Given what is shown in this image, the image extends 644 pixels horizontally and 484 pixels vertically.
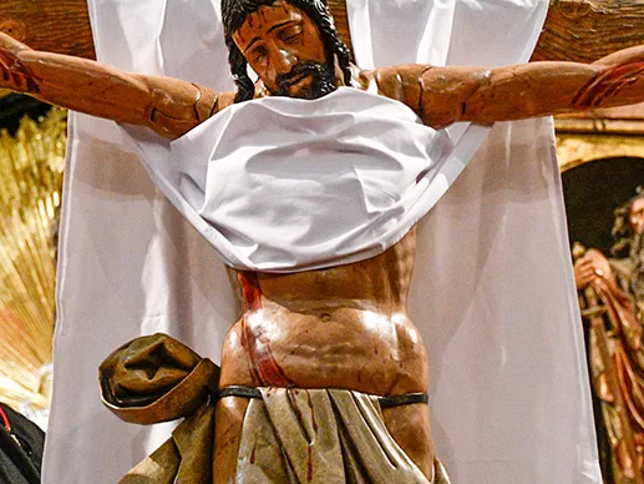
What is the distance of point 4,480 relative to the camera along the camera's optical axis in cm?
371

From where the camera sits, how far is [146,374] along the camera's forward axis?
3152mm

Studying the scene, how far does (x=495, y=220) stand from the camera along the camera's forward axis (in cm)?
366

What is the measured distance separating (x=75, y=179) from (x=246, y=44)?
0.43 meters

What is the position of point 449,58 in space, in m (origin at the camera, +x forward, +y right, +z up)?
(3.73, 0.25, 0.36)

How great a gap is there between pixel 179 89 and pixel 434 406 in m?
0.76

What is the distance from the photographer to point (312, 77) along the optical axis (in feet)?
11.0

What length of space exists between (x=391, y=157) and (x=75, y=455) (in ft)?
2.55

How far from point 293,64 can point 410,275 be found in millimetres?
432

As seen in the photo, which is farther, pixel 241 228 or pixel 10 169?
pixel 10 169

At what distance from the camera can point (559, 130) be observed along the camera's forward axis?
8.27 metres

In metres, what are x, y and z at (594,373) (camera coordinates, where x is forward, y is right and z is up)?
(7.85, 1.12, -0.54)

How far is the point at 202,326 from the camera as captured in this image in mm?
3525

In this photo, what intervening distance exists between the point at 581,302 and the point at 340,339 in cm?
495

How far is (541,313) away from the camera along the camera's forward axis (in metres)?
3.62

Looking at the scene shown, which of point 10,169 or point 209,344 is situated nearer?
point 209,344

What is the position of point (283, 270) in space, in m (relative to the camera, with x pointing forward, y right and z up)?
(3.19, -0.07, -0.05)

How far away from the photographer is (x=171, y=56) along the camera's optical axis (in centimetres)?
367

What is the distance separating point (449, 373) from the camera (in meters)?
3.58

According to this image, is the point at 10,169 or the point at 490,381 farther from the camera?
the point at 10,169

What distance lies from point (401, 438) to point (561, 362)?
542 millimetres
